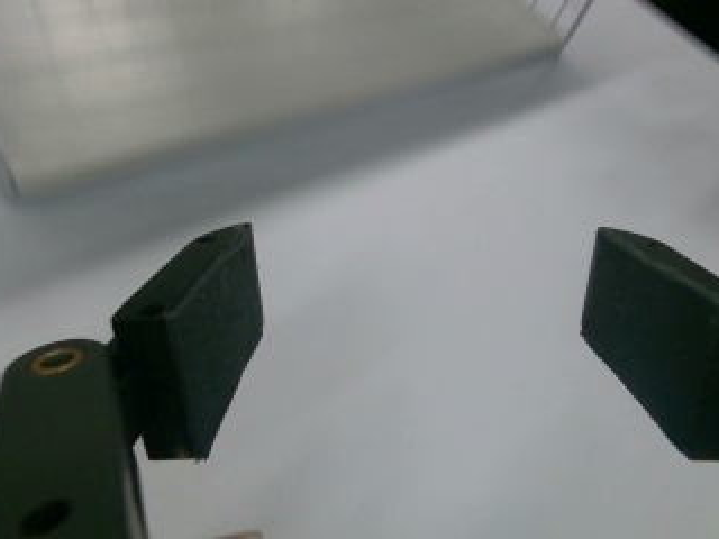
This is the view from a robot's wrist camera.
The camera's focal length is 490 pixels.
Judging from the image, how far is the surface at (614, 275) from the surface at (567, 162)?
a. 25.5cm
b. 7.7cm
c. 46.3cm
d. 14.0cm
a. 25.5cm
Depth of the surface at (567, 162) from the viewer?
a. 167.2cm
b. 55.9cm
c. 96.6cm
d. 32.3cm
d. 32.3cm
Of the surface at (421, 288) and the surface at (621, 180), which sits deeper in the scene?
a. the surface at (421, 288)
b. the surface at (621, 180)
b. the surface at (621, 180)
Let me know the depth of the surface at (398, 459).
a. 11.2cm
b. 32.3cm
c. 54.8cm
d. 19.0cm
d. 19.0cm
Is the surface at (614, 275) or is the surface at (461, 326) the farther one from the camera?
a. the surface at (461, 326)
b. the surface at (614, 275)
a. the surface at (461, 326)
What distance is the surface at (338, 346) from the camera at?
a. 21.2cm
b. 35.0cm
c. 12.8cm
a. 21.2cm
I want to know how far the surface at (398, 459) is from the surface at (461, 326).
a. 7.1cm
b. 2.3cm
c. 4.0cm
a. 7.1cm
